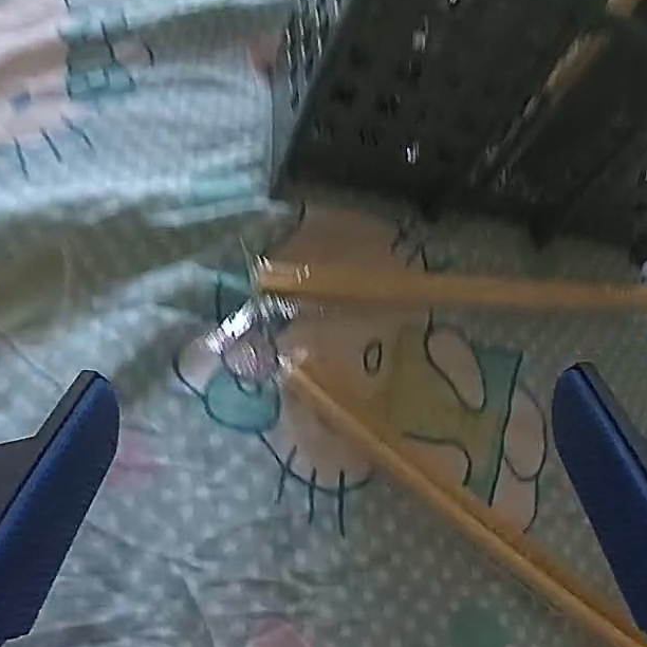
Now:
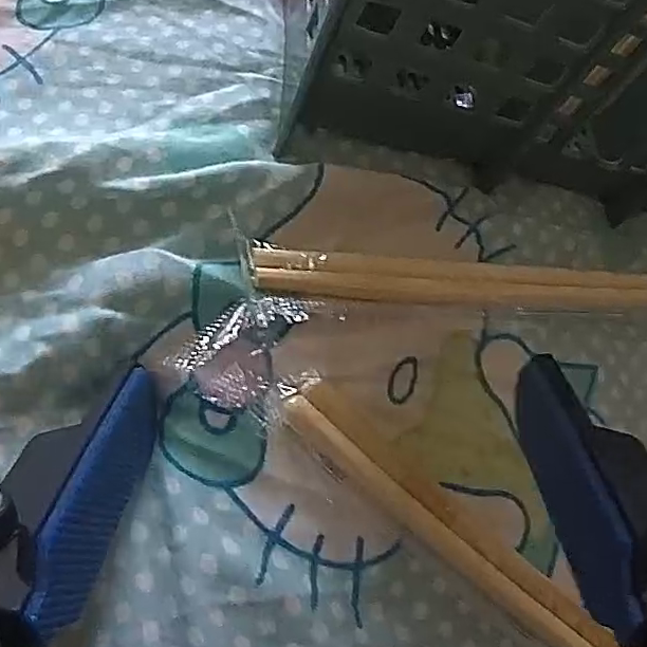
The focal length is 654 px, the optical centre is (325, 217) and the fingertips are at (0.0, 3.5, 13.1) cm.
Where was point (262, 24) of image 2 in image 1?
[255, 98]
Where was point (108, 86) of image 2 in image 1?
[143, 147]
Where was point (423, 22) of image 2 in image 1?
[375, 96]
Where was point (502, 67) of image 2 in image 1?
[437, 126]
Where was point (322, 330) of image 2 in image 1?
[310, 322]
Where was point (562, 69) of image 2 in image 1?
[482, 126]
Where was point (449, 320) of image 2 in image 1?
[404, 315]
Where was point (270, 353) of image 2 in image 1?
[274, 339]
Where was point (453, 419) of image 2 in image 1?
[410, 386]
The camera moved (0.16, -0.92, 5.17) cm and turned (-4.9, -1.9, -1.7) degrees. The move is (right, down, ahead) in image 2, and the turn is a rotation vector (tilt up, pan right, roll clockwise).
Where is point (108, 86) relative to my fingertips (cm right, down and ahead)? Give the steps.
Same point in image 1: (143, 147)
Lens distortion: significant, but it mostly cancels in the depth
With the camera's turn undone = (143, 147) rotated by (4.9, 1.9, 1.7) degrees = (167, 86)
Parallax in x = 167 - 108 = 59 px
Pixels from centre = 167 - 325 = -158 px
Depth = (focal length * move right - pixels from centre * move ahead) / parallax = (654 * 0.16 - (-158) * 5.17) / 59 = (104.64 - (-816.86)) / 59 = 921.5 / 59 = 15.6 cm
Right of the camera ≈ -5.5 cm
Down from the camera ≈ -3.3 cm
From the fingertips = (right, down, depth) - fingertips = (-5.5, -3.3, 15.6) - (0.0, 3.5, 13.1) = (-5.5, -6.8, 2.5) cm
Between the fingers? no
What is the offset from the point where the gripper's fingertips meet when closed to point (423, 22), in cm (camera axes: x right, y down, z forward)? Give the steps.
Same point in image 1: (375, 96)
Lens distortion: too large to triangulate
Estimated depth ≈ 13.0 cm
Right of the camera = (x - centre x) * depth / focal length = (423 - 325) * 13.0 / 654 = 1.9 cm
Down from the camera = (y - centre y) * depth / focal length = (22 - 217) * 13.0 / 654 = -3.9 cm
From the fingertips = (right, down, depth) - fingertips = (1.9, -3.9, 13.0) - (0.0, 3.5, 13.1) = (1.9, -7.4, -0.1) cm
Between the fingers? no
